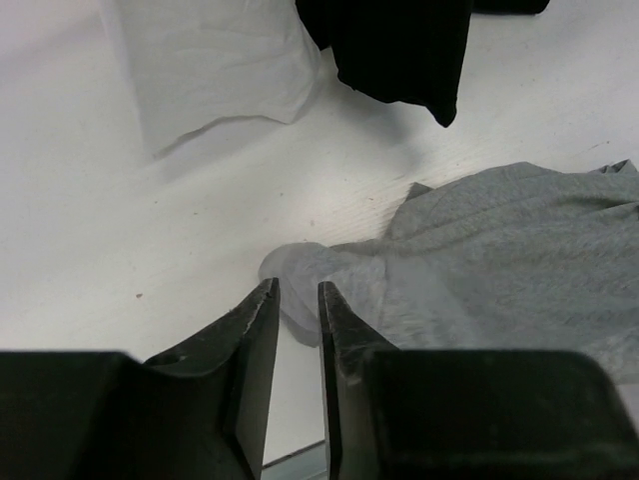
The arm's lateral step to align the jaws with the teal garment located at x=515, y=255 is 193 mm right.
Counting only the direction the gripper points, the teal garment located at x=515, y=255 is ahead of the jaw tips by 140 mm.
